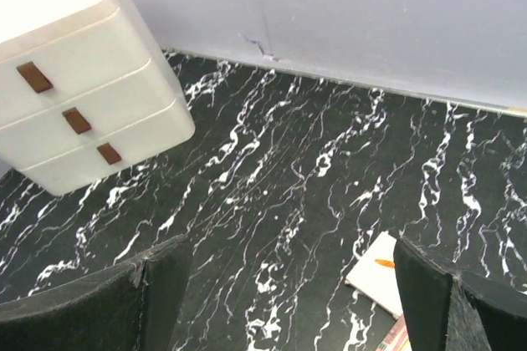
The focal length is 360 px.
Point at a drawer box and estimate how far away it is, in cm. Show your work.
Position in the image: (147, 138)
Endpoints: (39, 184), (190, 117)
Size in pixels = √((190 - 39)² + (184 - 117)²) = 165 px
Physical size ≈ 26.4 cm
Depth = focal length × physical size / size in pixels = 360 × 26.4 / 165 = 57.6 cm
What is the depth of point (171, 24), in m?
0.767
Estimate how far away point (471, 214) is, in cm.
47.5
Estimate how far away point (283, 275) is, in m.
0.473
